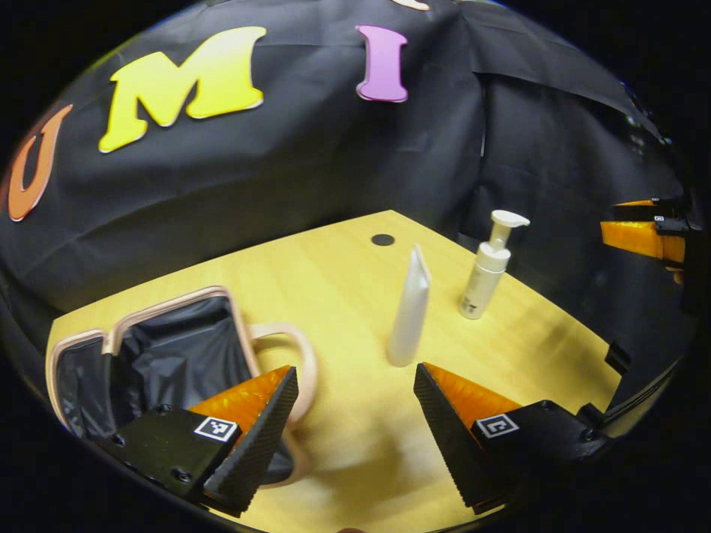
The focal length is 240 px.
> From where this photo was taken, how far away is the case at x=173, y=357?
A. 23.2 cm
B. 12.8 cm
A
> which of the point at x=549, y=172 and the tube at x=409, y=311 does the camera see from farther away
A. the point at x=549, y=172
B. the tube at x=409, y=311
A
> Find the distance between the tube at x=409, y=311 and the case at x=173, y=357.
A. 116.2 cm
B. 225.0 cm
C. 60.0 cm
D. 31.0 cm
D
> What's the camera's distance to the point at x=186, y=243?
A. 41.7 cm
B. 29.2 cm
A
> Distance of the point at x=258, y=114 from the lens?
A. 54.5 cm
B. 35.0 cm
B
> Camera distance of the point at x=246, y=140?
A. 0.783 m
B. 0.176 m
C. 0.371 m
C
